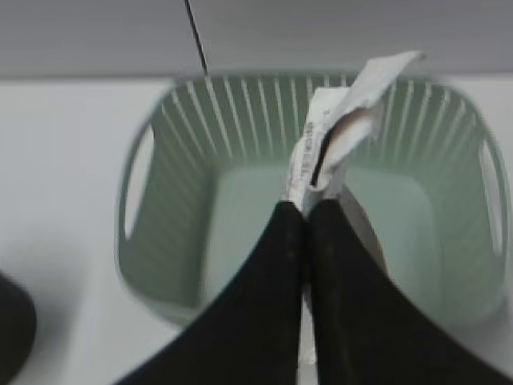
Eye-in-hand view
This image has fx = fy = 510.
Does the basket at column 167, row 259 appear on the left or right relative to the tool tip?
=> left
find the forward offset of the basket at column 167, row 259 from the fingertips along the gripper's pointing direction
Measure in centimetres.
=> ~14.5 centimetres
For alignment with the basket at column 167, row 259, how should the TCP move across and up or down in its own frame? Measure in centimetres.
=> left 8.0 centimetres, then down 11.6 centimetres
